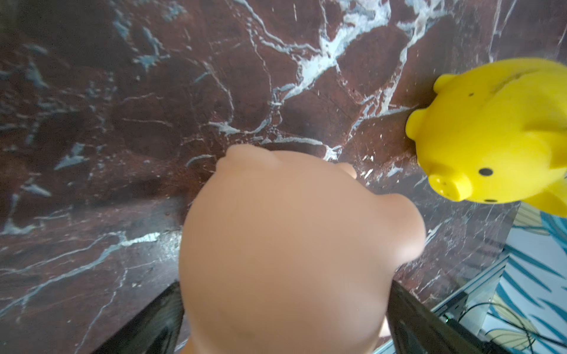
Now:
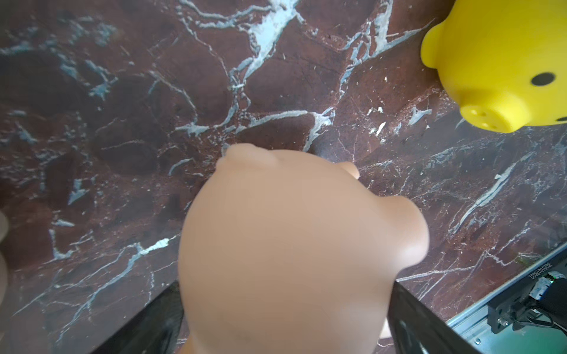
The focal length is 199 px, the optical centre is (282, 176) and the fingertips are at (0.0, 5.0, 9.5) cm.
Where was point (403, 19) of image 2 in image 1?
[401, 97]
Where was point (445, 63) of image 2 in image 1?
[424, 138]
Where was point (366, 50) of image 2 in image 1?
[374, 110]
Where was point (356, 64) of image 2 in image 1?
[365, 118]
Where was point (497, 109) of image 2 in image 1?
[455, 182]
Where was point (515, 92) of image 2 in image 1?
[467, 175]
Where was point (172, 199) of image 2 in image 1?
[179, 192]
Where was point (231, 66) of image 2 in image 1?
[276, 85]
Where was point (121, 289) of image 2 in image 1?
[78, 285]
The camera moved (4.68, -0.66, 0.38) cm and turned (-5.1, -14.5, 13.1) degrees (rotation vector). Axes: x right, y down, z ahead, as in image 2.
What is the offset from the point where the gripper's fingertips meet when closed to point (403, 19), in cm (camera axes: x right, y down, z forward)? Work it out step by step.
In image 1: (401, 97)
Lens distortion: small
Without the rotation = (401, 97) rotated by (5.1, 14.5, -13.1) degrees = (461, 17)
Shift in x = 461 - 403 = 58 px
Pixels from centre = 461 - 282 = 179 px
Depth = (focal length * move right - pixels from centre * move ahead) / shift = (199 * 4.68 - 179 * 0.38) / 58 = (931.32 - 68.02) / 58 = 863.3 / 58 = 14.9 cm
Right of the camera: about 9.1 cm
Down from the camera: about -11.0 cm
From the fingertips = (right, down, depth) - fingertips = (9.1, -11.0, 14.9) - (0.0, 5.0, 9.5) = (9.1, -16.0, 5.4) cm
Would closing now pinch that exact spot? no
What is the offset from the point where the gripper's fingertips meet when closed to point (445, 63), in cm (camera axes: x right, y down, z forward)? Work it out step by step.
In image 1: (424, 138)
Lens distortion: small
Without the rotation = (424, 138) rotated by (5.1, 14.5, -13.1) degrees = (506, 59)
Shift in x = 506 - 445 = 61 px
Pixels from centre = 506 - 282 = 224 px
Depth = (focal length * move right - pixels from centre * move ahead) / shift = (199 * 4.68 - 224 * 0.38) / 61 = (931.32 - 85.12) / 61 = 846.2 / 61 = 13.9 cm
Right of the camera: about 11.5 cm
Down from the camera: about -7.4 cm
From the fingertips = (right, down, depth) - fingertips = (11.5, -7.4, 13.9) - (0.0, 5.0, 9.5) = (11.5, -12.4, 4.4) cm
Would closing now pinch that exact spot? no
